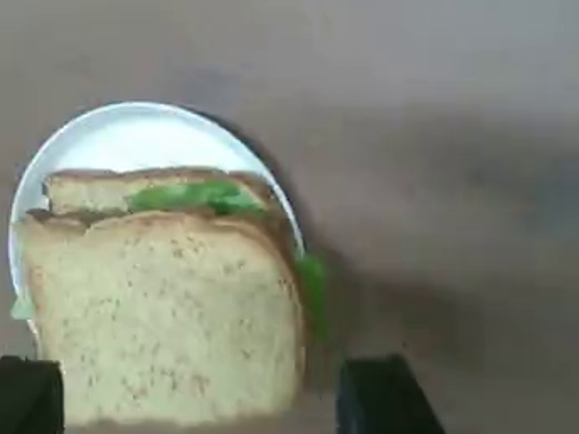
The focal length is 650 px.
Is the distance from the camera to the plate near (137,132) greater than the distance to point (5,283)? Answer yes or no.
Answer:
no
Report the depth value at the sandwich near (169,310). Report lengths in centimeters.
Answer:
31.4cm
camera to point (273,187) distance pls
Report lengths in centimeters.
Answer:
33.5cm
Let me know the depth of point (376,0). Report lengths in centimeters.
Answer:
31.6cm
